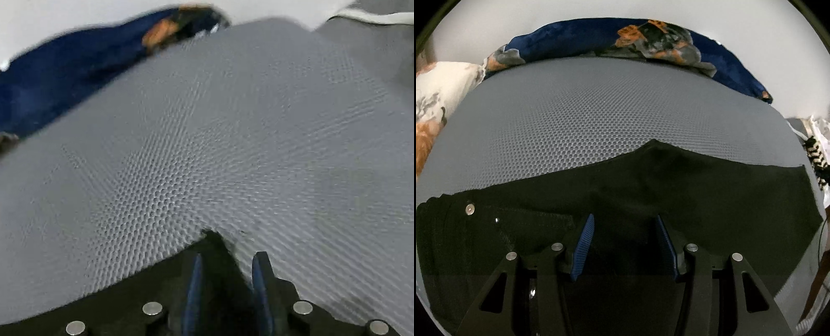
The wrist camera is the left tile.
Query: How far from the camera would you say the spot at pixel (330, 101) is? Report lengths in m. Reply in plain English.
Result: The spot at pixel (330, 101) is at a depth of 0.220 m.
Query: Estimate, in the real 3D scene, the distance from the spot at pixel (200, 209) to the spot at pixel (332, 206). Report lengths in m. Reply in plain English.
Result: Measured in 3D, the distance from the spot at pixel (200, 209) to the spot at pixel (332, 206) is 0.096 m.
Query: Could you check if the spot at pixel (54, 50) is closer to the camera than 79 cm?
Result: Yes
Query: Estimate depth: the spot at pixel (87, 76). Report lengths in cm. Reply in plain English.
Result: The camera is separated from the spot at pixel (87, 76) by 33.1 cm.
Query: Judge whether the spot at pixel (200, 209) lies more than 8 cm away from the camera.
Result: Yes
